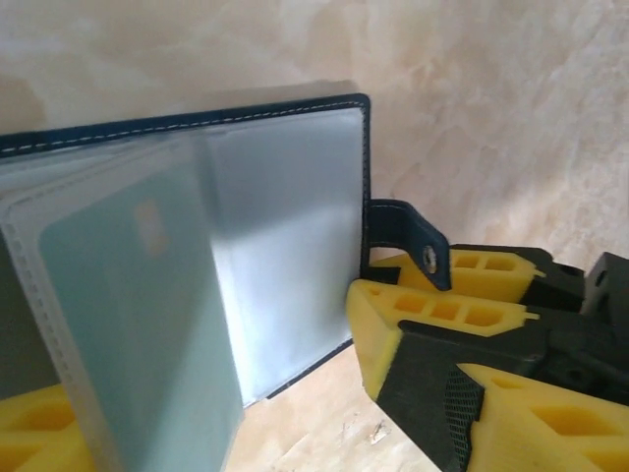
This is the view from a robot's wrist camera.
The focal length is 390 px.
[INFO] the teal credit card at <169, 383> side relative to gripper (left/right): left
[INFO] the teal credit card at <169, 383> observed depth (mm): 83
